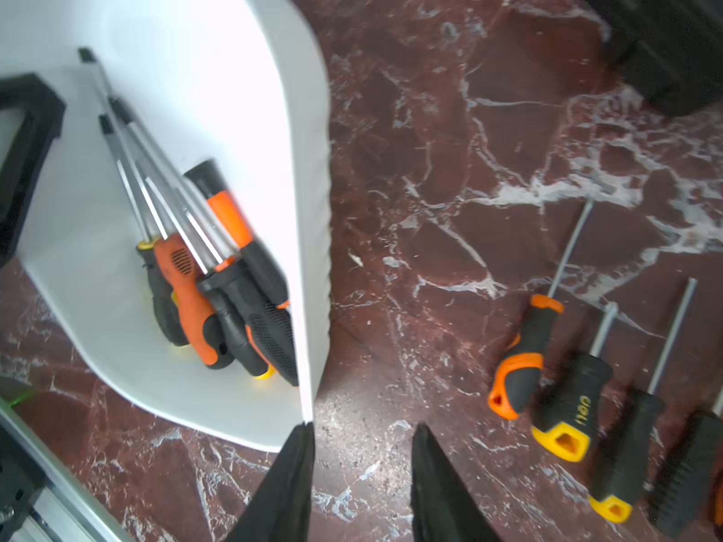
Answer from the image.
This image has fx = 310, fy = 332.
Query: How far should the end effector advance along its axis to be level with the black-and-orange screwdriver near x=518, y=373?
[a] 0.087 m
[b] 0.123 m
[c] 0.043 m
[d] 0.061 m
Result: a
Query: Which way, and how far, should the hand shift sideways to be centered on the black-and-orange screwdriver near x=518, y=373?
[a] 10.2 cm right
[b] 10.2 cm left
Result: a
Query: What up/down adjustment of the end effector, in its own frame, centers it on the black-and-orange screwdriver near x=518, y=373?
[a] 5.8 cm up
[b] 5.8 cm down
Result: b
